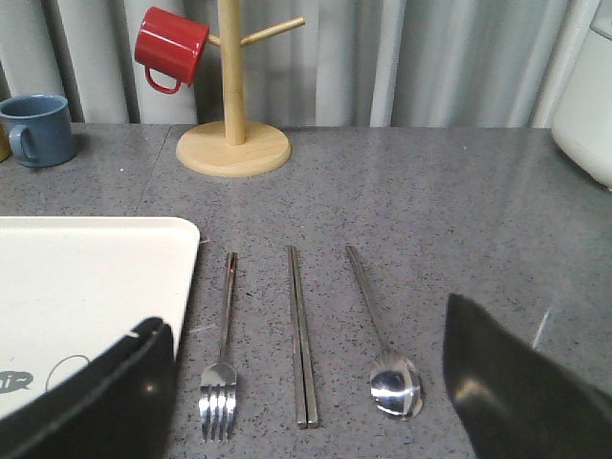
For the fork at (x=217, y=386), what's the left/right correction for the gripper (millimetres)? left: 62 mm
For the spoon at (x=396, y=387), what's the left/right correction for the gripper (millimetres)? right: 61 mm
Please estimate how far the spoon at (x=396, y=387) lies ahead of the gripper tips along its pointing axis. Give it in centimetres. around 17.0 cm
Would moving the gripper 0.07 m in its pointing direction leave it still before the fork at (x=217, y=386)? yes
